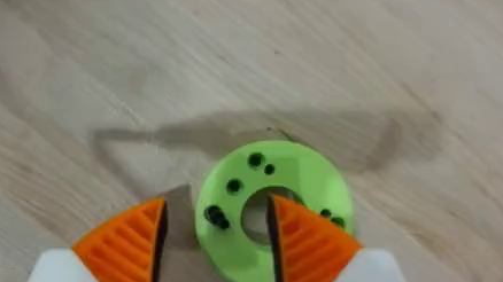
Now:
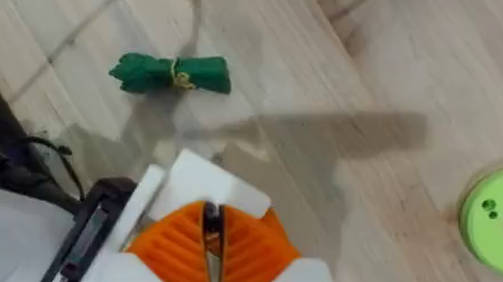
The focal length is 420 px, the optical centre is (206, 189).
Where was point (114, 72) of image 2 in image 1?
out of view
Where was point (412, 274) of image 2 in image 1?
out of view
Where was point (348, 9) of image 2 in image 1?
out of view
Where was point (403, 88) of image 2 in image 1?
[59, 97]
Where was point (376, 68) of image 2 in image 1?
[14, 83]
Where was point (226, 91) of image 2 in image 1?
out of view
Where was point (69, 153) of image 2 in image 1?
out of view
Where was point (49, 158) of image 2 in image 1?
out of view
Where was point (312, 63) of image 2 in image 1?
out of view
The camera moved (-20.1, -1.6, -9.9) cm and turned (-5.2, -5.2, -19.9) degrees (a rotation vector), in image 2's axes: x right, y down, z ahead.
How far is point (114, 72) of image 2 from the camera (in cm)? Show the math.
Match in image 1: out of view, so can't triangulate
Depth ~ 35.3 cm
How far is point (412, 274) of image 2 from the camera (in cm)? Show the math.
Match in image 1: out of view, so can't triangulate
Depth ~ 36.9 cm
